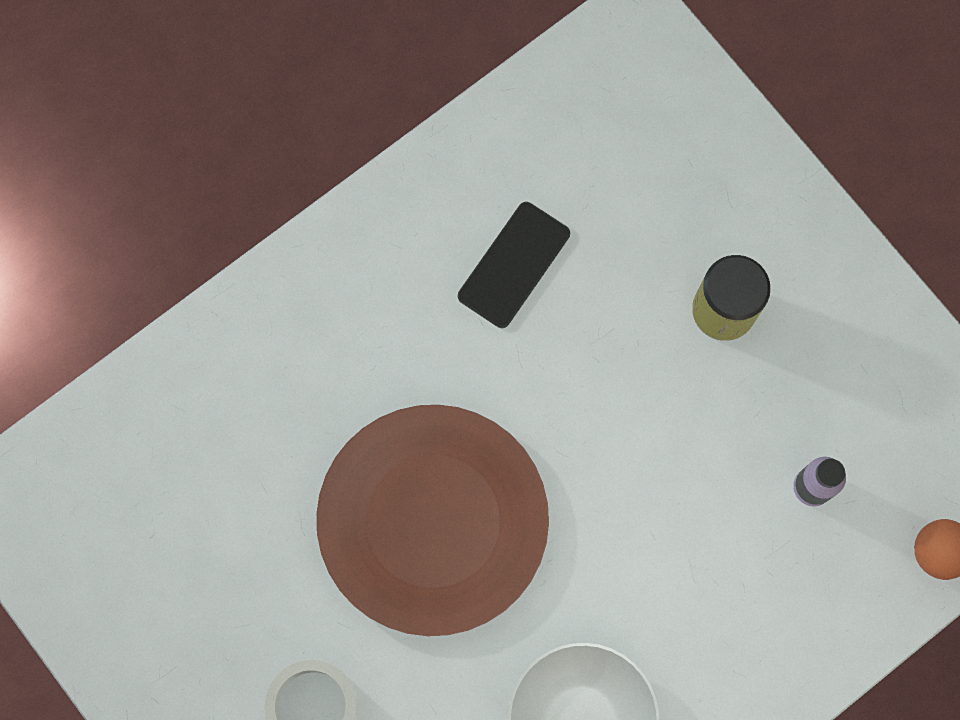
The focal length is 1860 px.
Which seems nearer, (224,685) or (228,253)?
(224,685)

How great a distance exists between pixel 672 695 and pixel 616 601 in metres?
0.119

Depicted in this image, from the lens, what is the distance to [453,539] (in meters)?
2.074

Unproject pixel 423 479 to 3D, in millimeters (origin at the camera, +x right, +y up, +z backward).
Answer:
(-64, -134, -2088)

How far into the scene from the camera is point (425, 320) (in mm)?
2130

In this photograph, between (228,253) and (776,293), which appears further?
(228,253)

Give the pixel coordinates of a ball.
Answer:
[939, 549]

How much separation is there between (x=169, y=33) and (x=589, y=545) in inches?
56.49

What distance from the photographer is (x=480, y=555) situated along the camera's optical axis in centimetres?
207.0

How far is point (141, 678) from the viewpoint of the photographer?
6.704 ft

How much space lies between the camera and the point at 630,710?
6.664 ft

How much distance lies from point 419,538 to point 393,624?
4.00 inches

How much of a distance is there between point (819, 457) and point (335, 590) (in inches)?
21.79

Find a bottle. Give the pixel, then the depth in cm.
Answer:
[819, 481], 199.2 cm

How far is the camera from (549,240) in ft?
7.030

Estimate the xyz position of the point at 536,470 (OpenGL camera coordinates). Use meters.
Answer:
(0.063, -0.124, -2.074)

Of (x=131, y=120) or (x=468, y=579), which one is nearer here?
(x=468, y=579)

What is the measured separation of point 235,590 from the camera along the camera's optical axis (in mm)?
2064

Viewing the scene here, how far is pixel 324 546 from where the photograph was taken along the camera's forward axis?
2.056m
